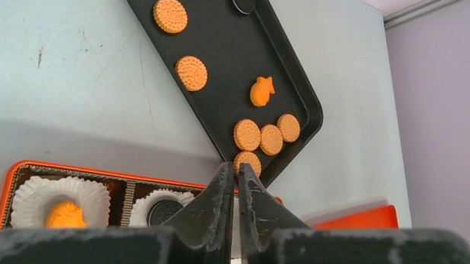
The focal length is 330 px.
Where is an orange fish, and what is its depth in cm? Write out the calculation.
Location: (262, 90)
Opposite edges: (262, 77), (262, 105)
Size in the image = 105 - 77 = 28 px
Actual size: about 4.5 cm
Depth = focal length * actual size / size in the image = 330 * 4.5 / 28 = 53.0 cm
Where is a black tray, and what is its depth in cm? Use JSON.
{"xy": [240, 44], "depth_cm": 52.6}
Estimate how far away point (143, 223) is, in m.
0.38
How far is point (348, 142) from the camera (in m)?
0.67
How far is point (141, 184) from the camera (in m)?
0.35
